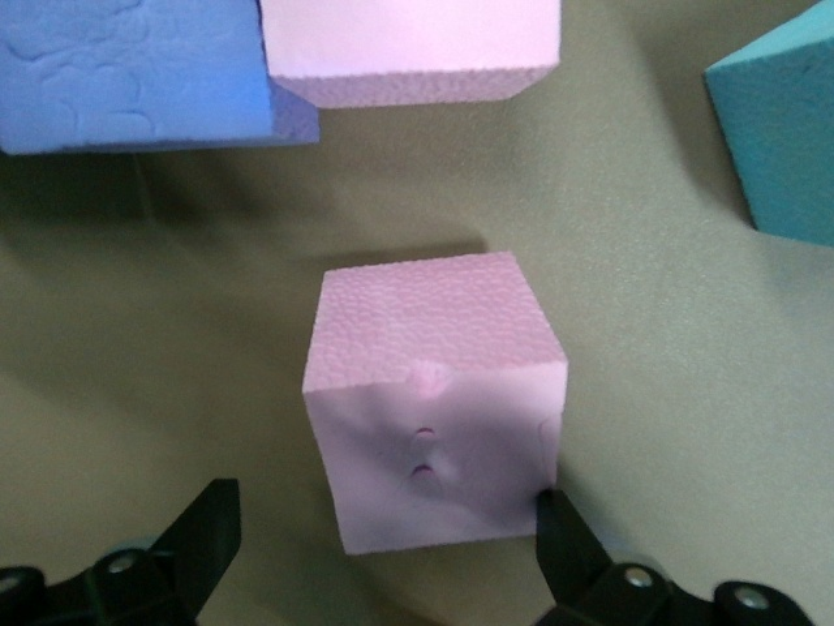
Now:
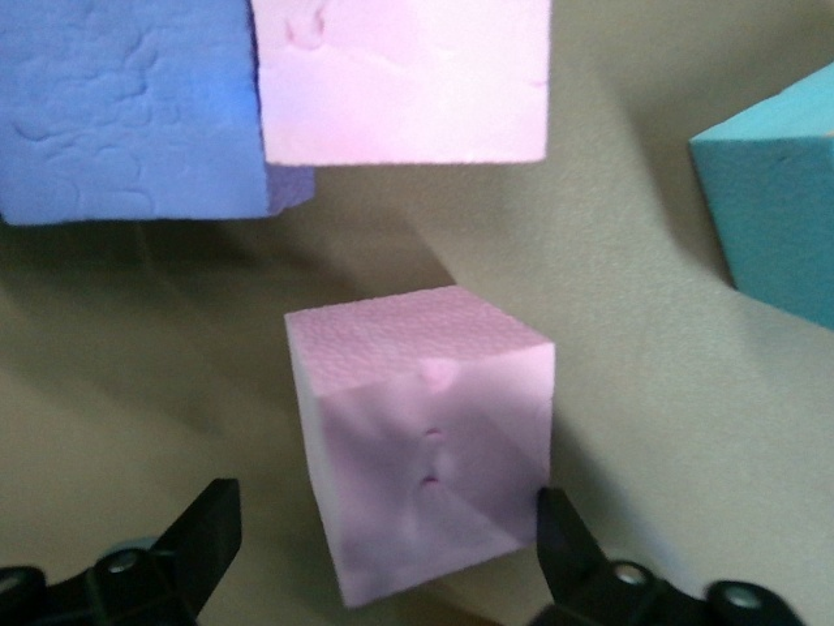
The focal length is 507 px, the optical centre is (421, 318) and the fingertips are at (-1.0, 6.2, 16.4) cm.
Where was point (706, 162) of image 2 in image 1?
[723, 91]
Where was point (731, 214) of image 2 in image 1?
[751, 144]
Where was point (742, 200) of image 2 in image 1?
[762, 125]
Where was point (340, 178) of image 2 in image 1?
[347, 120]
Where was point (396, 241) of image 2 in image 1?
[406, 187]
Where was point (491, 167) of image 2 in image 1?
[500, 100]
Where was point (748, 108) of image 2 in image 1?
[767, 33]
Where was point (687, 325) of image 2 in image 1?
[705, 268]
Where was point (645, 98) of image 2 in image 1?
[657, 28]
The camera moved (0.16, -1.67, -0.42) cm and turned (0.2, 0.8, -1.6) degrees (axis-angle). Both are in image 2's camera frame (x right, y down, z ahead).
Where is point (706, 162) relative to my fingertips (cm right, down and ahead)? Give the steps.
Same point in image 1: (723, 91)
Lens distortion: small
Corrected for the turn = (723, 91) rotated by (-0.2, -0.8, 1.6) degrees = (719, 103)
Disparity in y = 103 − 162 = -59 px
Pixels from centre = 103 − 318 = -215 px
Depth = (focal length × move down − pixels from centre × move ahead) ÷ disparity = (507 × (-1.67) − (-215) × (-0.42)) ÷ (-59) = (-846.69 − 90.3) ÷ (-59) = -936.99 ÷ (-59) = 15.9 cm
Right of the camera ≈ 9.1 cm
Down from the camera ≈ -5.0 cm
Offset = (right, down, depth) − fingertips = (9.1, -5.0, 15.9) − (-1.0, 6.2, 16.4) = (10.1, -11.2, -0.5) cm
Would closing now pinch that exact spot? no
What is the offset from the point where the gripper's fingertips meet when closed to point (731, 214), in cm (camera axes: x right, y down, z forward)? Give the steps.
Same point in image 1: (751, 144)
Lens distortion: small
Corrected for the turn = (751, 144) rotated by (-0.2, -0.8, 1.6) degrees = (745, 157)
Disparity in y = 157 − 214 = -57 px
Pixels from centre = 157 − 318 = -161 px
Depth = (focal length × move down − pixels from centre × move ahead) ÷ disparity = (507 × (-1.67) − (-161) × (-0.42)) ÷ (-57) = (-846.69 − 67.62) ÷ (-57) = -914.31 ÷ (-57) = 16.0 cm
Right of the camera ≈ 9.9 cm
Down from the camera ≈ -3.3 cm
Offset = (right, down, depth) − fingertips = (9.9, -3.3, 16.0) − (-1.0, 6.2, 16.4) = (10.9, -9.5, -0.4) cm
Would closing now pinch that exact spot? no
